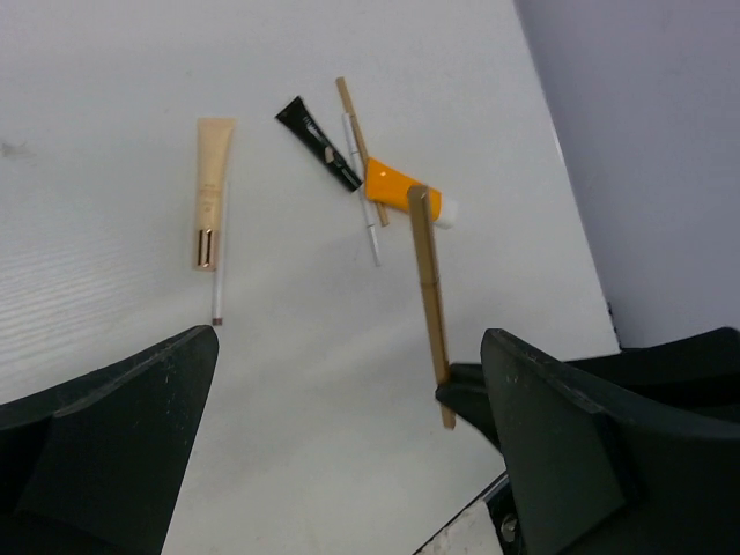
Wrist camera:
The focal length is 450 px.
Quick one: depth of the spot at pixel x=243, y=409? (in centimeters) Round it. Number only.

36

Estimate the distance from the camera to the spot at pixel x=234, y=274. (in centimeters) Round it. Number only.

37

What's the camera depth reading for the spot at pixel x=226, y=120? (in centimeters) Round it. Number only.

37

Checking: how far is the spot at pixel x=565, y=73 from the spot at pixel x=243, y=409? (in centimeters) Round it. Number only.

63

depth from camera for the spot at pixel x=334, y=155
(in centimeters) Round it. Number only.

41

What's the distance to the spot at pixel x=479, y=405 from the camera position? (in centimeters) Round it. Number only.

20

Do you think the spot at pixel x=443, y=393 or the spot at pixel x=565, y=73 is closer to the camera?

spot at pixel x=443, y=393

